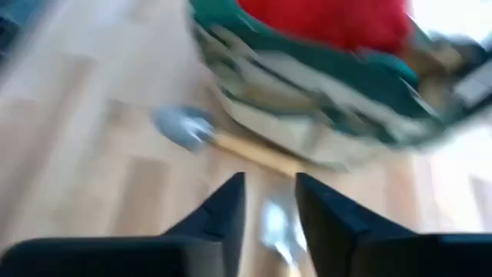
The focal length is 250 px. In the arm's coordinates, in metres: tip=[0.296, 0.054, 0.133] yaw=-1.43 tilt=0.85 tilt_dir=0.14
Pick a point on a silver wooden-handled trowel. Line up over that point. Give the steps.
Silver wooden-handled trowel: pixel (223, 141)
Where the gripper would land: (262, 228)
Offset right in the image ≈ -0.040 m
Offset up in the image ≈ 0.087 m
Image right, in the arm's axes = (cos(yaw), sin(yaw)) = (cos(-1.43), sin(-1.43)) = (0.140, -0.990)
Image up, in the arm's axes = (-sin(yaw), cos(yaw)) = (0.990, 0.140)
Move = offset right × image right + offset up × image up = -0.040 × (0.140, -0.990) + 0.087 × (0.990, 0.140) = (0.081, 0.052) m
Goal = tip + move = (0.296, 0.054) + (0.081, 0.052) = (0.377, 0.106) m
Distance to move = √(0.081² + 0.052²) = 0.096 m
Already lined up (within 0.02 m)? 0.096 ≥ 0.02, so no
